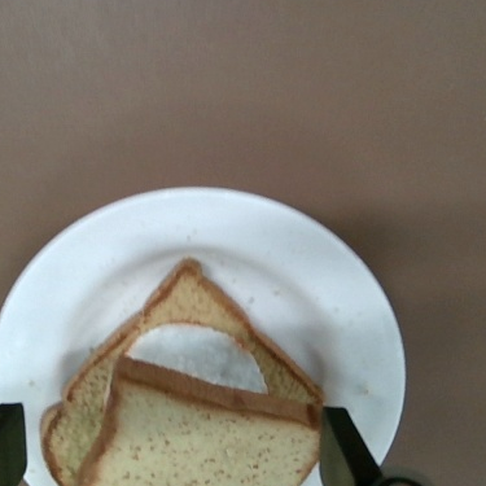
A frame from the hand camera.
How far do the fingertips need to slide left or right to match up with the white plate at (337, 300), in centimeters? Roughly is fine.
8 centimeters to the right.
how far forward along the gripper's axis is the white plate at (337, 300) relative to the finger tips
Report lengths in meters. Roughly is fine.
0.11 meters.
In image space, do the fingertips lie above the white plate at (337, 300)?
No.
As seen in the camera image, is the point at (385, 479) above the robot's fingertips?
No.
